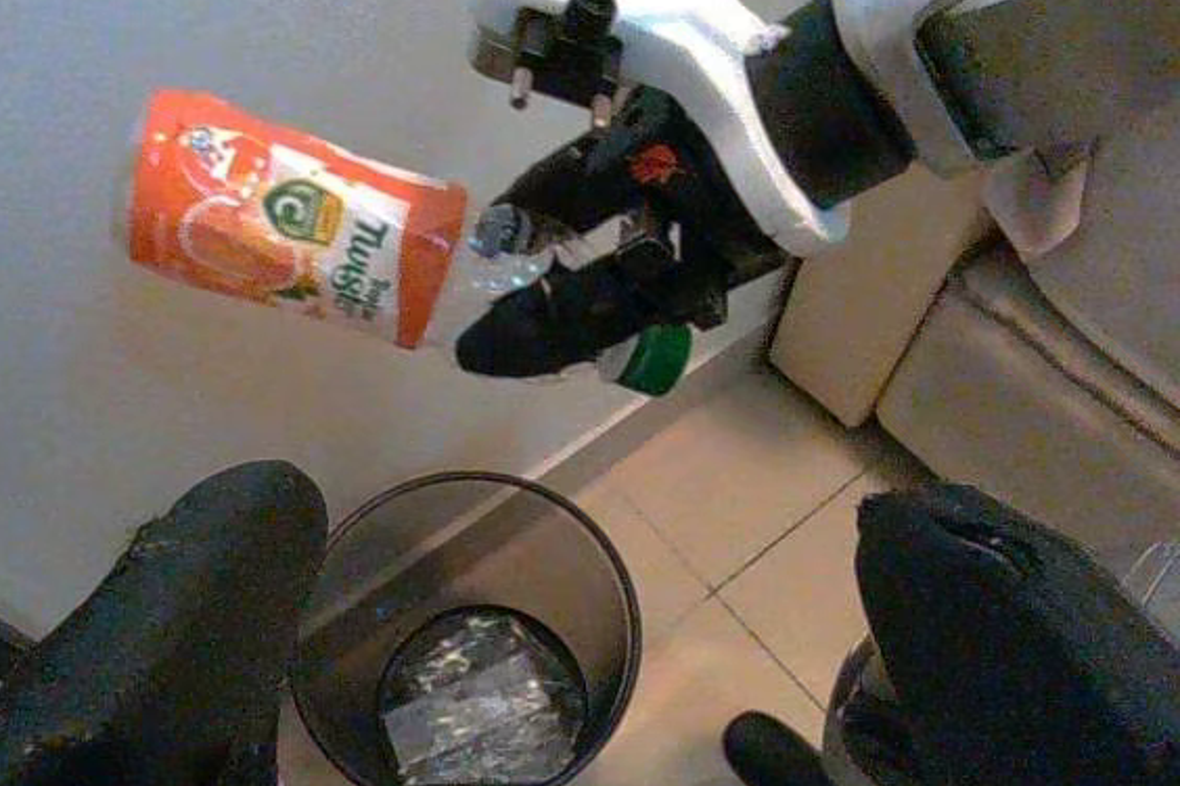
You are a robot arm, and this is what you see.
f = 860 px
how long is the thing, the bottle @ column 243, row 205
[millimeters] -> ~110 millimeters
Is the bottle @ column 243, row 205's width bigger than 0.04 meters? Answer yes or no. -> Yes
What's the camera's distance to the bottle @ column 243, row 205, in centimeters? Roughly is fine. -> ~24 centimeters
